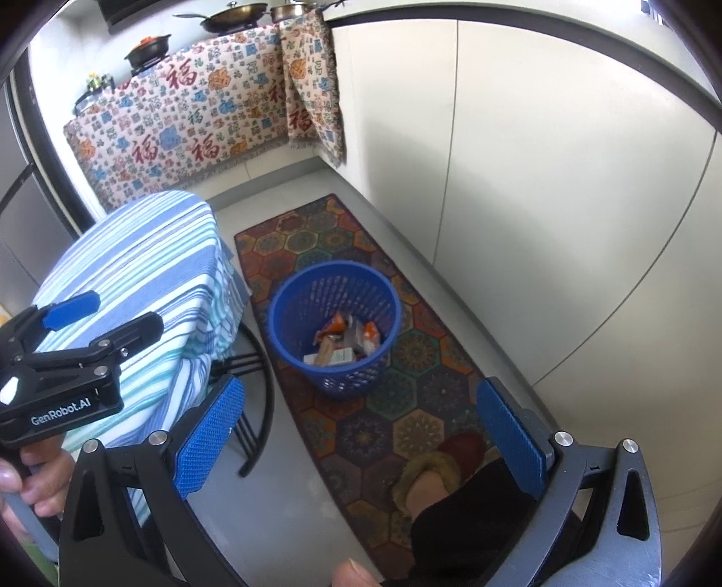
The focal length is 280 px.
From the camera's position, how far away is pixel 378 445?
562mm

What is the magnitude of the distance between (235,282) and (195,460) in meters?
0.68

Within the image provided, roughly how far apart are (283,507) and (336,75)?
3.833 ft

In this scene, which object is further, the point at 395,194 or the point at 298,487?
the point at 395,194

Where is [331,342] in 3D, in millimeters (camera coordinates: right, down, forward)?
(-61, 95, 621)

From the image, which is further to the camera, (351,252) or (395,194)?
(351,252)

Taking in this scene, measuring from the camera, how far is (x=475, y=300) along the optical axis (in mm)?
610

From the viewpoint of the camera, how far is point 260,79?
75.7 cm

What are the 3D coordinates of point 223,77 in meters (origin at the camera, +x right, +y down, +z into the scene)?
(-0.493, -0.805, 0.681)

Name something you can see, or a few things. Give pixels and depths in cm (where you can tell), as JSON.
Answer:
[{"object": "rug", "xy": [406, 375], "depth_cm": 65.9}, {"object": "blue mesh wastebasket", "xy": [289, 298]}, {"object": "blue striped cloth", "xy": [149, 280], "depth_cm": 30.7}]

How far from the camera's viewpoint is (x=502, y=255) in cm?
46.3

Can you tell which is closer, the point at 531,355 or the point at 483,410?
the point at 483,410

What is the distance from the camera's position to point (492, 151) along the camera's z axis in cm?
36.3

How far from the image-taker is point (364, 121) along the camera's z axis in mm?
664

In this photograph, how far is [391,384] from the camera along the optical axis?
648 mm

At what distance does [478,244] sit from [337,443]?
52.4cm

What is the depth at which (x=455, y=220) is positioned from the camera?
547 mm

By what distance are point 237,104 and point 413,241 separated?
84.6 centimetres
